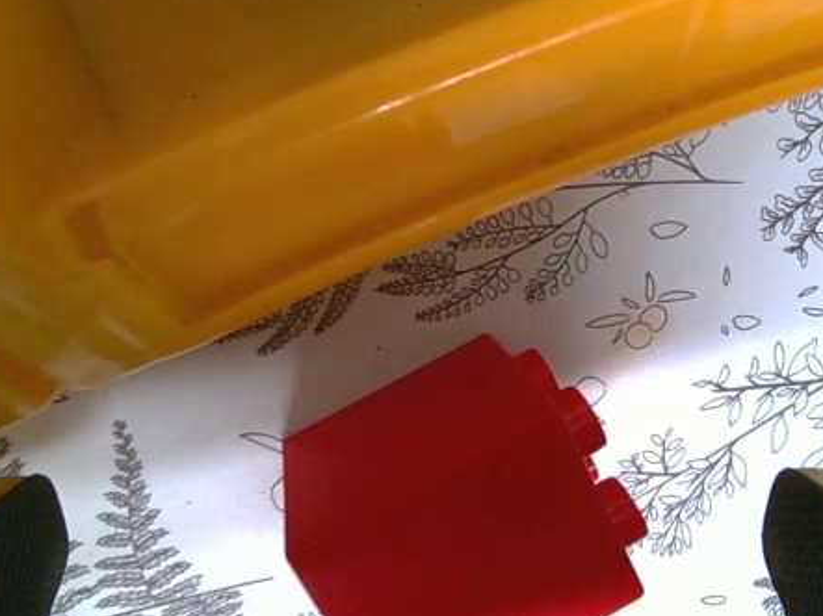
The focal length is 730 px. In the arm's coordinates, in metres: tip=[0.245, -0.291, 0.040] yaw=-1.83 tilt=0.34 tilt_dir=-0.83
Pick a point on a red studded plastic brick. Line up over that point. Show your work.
Red studded plastic brick: pixel (448, 540)
Where the gripper would land: (412, 506)
Offset right in the image ≈ 0.004 m
Offset up in the image ≈ -0.004 m
Image right, in the arm's axes = (cos(yaw), sin(yaw)) = (cos(-1.83), sin(-1.83)) = (-0.256, -0.967)
Image up, in the arm's axes = (-sin(yaw), cos(yaw)) = (0.967, -0.256)
Move = offset right × image right + offset up × image up = 0.004 × (-0.256, -0.967) + (-0.004) × (0.967, -0.256) = (-0.005, -0.003) m
Goal = tip + move = (0.245, -0.291) + (-0.005, -0.003) = (0.240, -0.294) m
Distance to move = √((-0.005)² + (-0.003)²) = 0.006 m
Lined up before the move (within 0.02 m)? 0.006 < 0.02, so yes
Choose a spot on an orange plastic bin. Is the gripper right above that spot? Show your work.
Orange plastic bin: pixel (357, 167)
Where the gripper would land: (412, 506)
Offset right in the image ≈ -0.008 m
Offset up in the image ≈ 0.045 m
Image right, in the arm's axes = (cos(yaw), sin(yaw)) = (cos(-1.83), sin(-1.83)) = (-0.256, -0.967)
Image up, in the arm's axes = (-sin(yaw), cos(yaw)) = (0.967, -0.256)
Move = offset right × image right + offset up × image up = -0.008 × (-0.256, -0.967) + 0.045 × (0.967, -0.256) = (0.046, -0.004) m
Goal = tip + move = (0.245, -0.291) + (0.046, -0.004) = (0.291, -0.295) m
Distance to move = √(0.046² + (-0.004)²) = 0.046 m
Lined up (within 0.02 m)? 0.046 ≥ 0.02, so no
